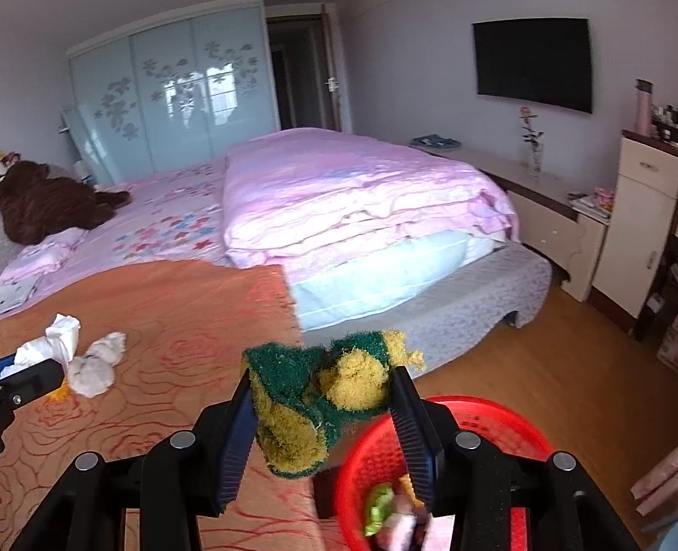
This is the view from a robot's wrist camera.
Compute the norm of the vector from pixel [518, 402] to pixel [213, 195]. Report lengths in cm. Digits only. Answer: 141.0
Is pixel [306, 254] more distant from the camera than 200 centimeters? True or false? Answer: false
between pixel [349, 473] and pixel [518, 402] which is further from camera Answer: pixel [518, 402]
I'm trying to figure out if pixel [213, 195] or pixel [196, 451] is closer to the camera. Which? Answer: pixel [196, 451]
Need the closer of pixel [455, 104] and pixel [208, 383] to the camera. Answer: pixel [208, 383]
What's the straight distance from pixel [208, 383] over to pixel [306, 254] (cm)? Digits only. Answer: 54.2
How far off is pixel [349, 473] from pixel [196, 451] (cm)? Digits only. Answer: 23.4
